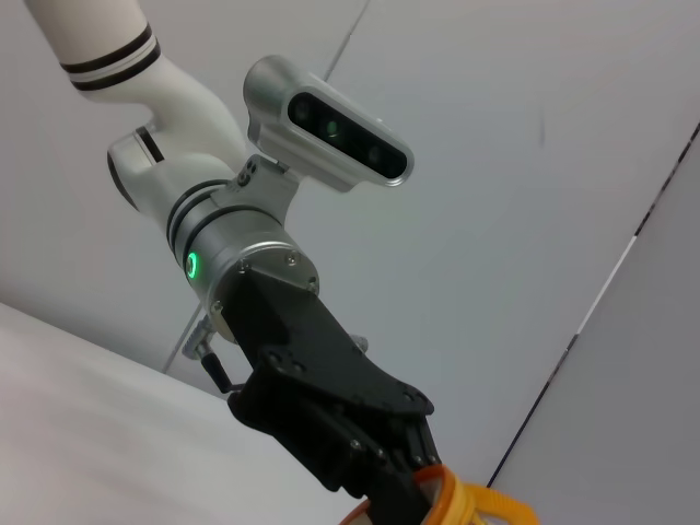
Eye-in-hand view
farther from lens, the point at <587, 289> or the point at <398, 49>	the point at <587, 289>
the point at <179, 310> to the point at <120, 386> straight line	11 centimeters
the point at <351, 286> ↔ the point at <490, 413> distance	26 centimeters
straight-line distance the point at <587, 289> to the point at <398, 49>	38 centimeters
camera-to-point at <179, 310> distance	76 centimeters
the point at <434, 151> z-depth	76 centimeters
